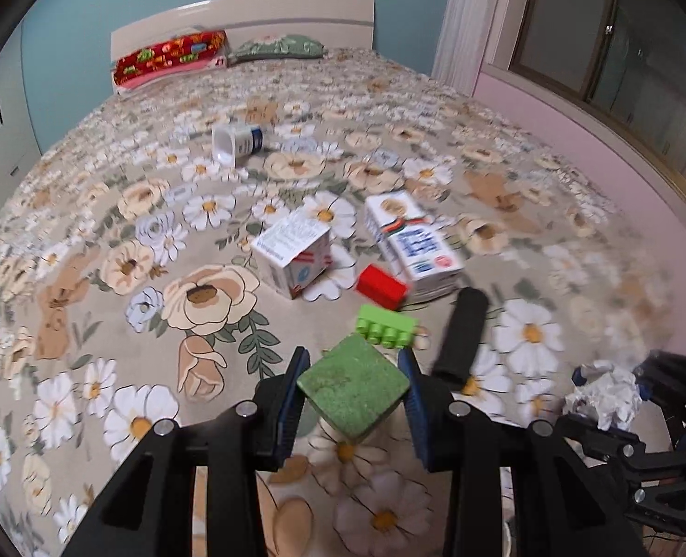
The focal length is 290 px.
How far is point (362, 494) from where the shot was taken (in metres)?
0.140

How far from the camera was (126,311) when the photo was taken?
0.211 metres

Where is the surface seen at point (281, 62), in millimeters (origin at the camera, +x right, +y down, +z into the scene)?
(-323, -1082, 1099)

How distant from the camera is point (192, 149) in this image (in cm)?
41.2

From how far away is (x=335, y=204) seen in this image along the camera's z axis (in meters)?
0.326

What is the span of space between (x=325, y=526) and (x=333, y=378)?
0.413 feet

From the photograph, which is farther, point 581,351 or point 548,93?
point 548,93

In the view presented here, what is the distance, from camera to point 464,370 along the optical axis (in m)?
0.180

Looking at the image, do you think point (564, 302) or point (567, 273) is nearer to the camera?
point (564, 302)

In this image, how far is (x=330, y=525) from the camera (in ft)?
0.417

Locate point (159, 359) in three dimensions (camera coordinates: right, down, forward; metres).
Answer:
(-0.148, 0.063, 0.187)

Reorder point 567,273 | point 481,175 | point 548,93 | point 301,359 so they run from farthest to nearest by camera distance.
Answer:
1. point 548,93
2. point 481,175
3. point 567,273
4. point 301,359

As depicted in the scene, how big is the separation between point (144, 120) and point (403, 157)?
0.770 meters

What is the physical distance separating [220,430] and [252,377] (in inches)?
5.15

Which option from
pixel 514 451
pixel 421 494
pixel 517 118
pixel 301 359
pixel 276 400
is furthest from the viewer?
pixel 517 118

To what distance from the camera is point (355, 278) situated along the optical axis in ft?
0.853

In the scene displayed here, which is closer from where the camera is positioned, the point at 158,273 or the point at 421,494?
the point at 421,494

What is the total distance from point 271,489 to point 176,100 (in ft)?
3.564

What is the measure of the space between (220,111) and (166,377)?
2.156 ft

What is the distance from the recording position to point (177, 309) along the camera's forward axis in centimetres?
21.9

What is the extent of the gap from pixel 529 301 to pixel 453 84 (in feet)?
6.529

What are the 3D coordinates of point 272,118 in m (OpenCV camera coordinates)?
(-0.150, -0.336, 0.517)

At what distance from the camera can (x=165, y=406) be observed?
164 millimetres
